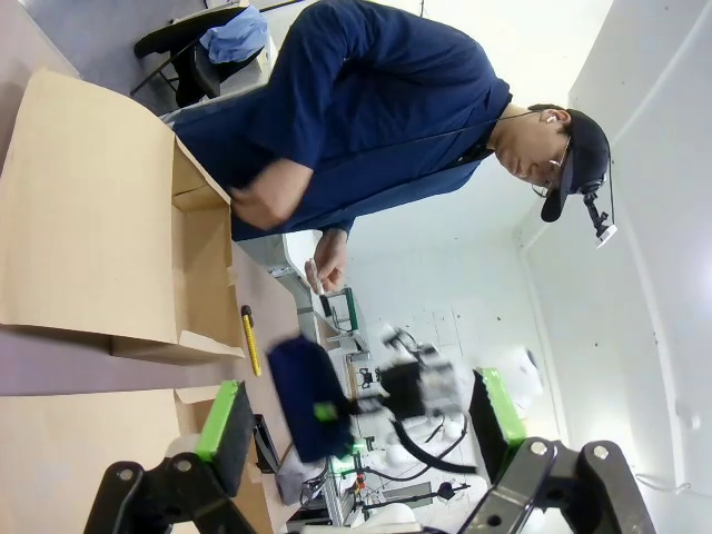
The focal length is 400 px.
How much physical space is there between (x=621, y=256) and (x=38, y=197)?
106.49 inches

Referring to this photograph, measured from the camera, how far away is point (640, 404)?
1.99 meters

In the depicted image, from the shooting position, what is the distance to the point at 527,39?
2.02 metres

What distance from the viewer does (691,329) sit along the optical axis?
1.52 meters

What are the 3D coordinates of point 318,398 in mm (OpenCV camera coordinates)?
(-60, 204, 630)

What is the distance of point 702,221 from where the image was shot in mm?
1388

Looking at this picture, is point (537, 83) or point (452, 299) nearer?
point (537, 83)

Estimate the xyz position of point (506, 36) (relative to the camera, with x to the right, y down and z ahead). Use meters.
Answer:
(0.907, -1.423, 2.017)

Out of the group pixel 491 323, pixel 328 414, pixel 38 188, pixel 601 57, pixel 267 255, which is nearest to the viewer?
pixel 38 188

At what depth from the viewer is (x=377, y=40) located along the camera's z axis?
21.47 inches

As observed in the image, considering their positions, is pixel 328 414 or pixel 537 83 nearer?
pixel 328 414

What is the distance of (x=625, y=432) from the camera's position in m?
2.14

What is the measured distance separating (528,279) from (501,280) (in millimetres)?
279

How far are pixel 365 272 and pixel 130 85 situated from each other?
2.75 m

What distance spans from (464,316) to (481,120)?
9.999 ft

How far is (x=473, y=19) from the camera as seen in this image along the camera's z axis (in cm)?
193.0

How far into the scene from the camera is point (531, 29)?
1.94 meters

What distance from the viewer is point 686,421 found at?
1.52 meters

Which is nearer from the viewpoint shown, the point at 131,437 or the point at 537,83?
the point at 131,437

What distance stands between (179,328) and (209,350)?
5.62 inches

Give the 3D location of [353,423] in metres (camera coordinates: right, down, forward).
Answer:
(-0.004, 0.240, 0.614)

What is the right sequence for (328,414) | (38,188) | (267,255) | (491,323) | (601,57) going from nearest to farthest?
(38,188) → (328,414) → (267,255) → (601,57) → (491,323)

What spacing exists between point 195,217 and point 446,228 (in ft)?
10.61
